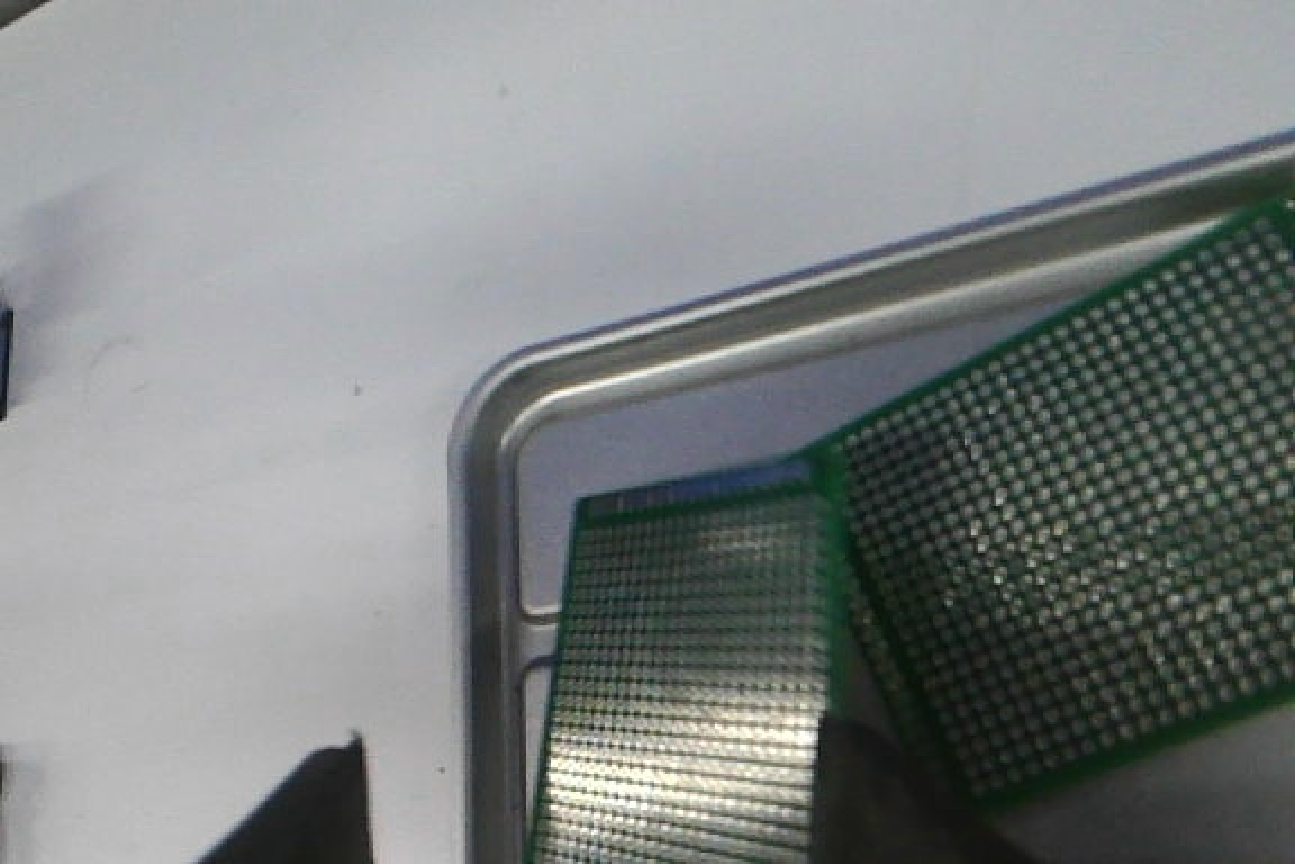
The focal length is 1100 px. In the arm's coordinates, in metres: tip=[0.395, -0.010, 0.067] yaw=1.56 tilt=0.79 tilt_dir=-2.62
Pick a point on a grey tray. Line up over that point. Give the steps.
Grey tray: at (722, 381)
Where the gripper would land: (761, 827)
Error right in the image ≈ -0.004 m
Error up in the image ≈ 0.073 m
Image right, in the arm's axes = (cos(yaw), sin(yaw)) = (cos(1.56), sin(1.56)) = (0.011, 1.000)
Image up, in the arm's axes = (-sin(yaw), cos(yaw)) = (-1.000, 0.011)
Move = error right · image right + error up · image up = -0.004 · (0.011, 1.000) + 0.073 · (-1.000, 0.011) = (-0.073, -0.003) m
Target = tip + move = (0.395, -0.010) + (-0.073, -0.003) = (0.322, -0.013) m
Distance to move = √((-0.073)² + (-0.003)²) = 0.073 m
Lined up before the move (within 0.02 m)? 0.073 ≥ 0.02, so no
